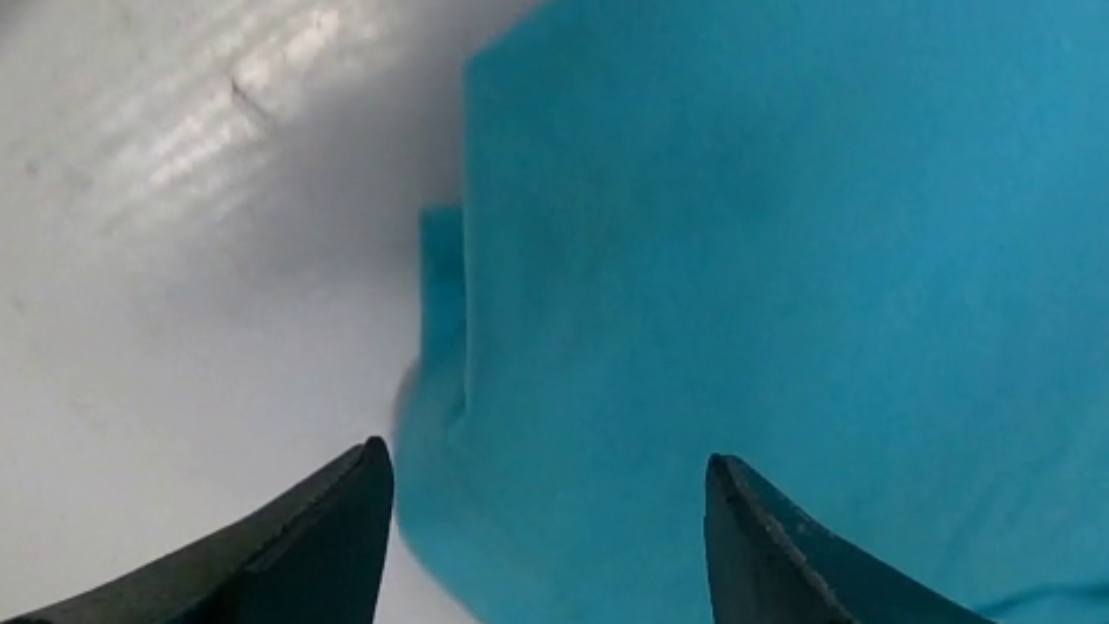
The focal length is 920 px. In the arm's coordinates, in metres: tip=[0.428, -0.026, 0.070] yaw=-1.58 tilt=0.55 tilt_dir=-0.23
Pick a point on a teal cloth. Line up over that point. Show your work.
Teal cloth: at (906, 186)
Where the gripper would land: (525, 359)
Gap right in the image ~ 0.084 m
Gap up in the image ~ 0.036 m
Image right, in the arm's axes = (cos(yaw), sin(yaw)) = (cos(-1.58), sin(-1.58)) = (-0.009, -1.000)
Image up, in the arm's axes = (-sin(yaw), cos(yaw)) = (1.000, -0.009)
Move = gap right * image right + gap up * image up = 0.084 * (-0.009, -1.000) + 0.036 * (1.000, -0.009) = (0.035, -0.084) m
Target = tip + move = (0.428, -0.026) + (0.035, -0.084) = (0.463, -0.110) m
Length of the move = sqrt(0.035**2 + (-0.084)**2) = 0.091 m
Lined up already (within 0.02 m)? 0.091 >= 0.02, so no
